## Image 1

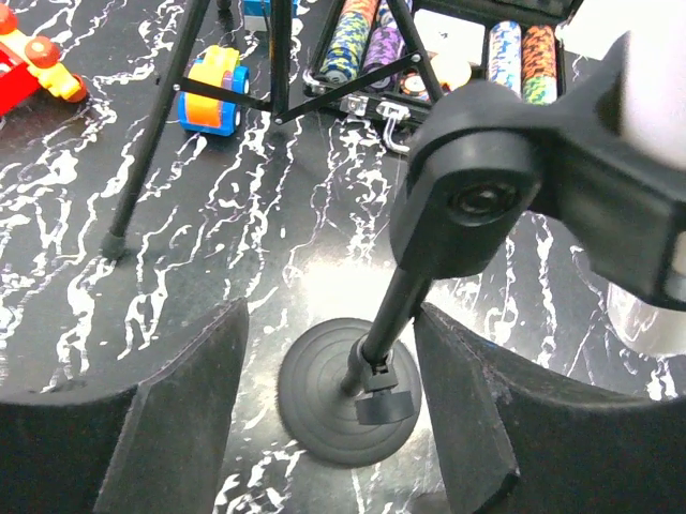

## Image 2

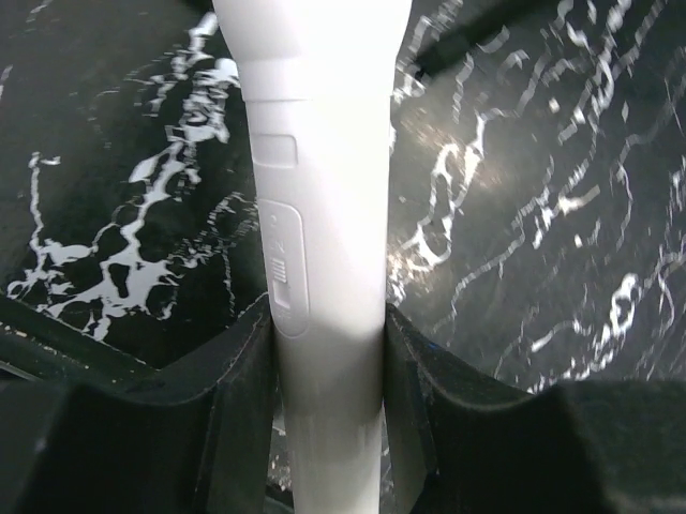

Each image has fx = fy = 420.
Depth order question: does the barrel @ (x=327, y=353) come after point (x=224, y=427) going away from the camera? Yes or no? yes
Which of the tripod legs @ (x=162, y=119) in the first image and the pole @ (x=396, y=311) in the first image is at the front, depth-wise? the pole
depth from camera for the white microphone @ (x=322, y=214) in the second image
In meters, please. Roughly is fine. about 0.10 m
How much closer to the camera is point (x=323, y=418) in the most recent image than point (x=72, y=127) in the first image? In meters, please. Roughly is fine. 0.30 m
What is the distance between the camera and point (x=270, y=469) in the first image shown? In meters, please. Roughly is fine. about 0.31 m
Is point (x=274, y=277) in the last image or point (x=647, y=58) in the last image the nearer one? point (x=274, y=277) in the last image
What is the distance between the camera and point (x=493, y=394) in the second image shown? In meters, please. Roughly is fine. about 0.07 m
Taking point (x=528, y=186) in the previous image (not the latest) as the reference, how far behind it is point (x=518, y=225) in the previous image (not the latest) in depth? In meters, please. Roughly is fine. about 0.35 m
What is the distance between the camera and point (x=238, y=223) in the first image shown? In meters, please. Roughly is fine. about 0.40 m
